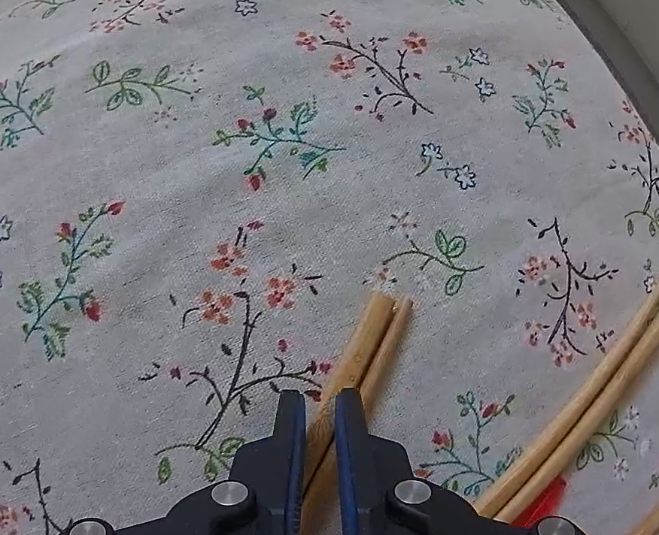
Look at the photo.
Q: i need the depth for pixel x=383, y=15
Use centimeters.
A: 18 cm
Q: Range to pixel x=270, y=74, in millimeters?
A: 165 mm
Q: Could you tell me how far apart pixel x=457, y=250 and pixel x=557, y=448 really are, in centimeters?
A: 8 cm
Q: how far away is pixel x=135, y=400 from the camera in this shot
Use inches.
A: 5 in
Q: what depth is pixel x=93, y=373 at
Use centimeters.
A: 13 cm
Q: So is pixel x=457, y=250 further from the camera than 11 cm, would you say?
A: yes
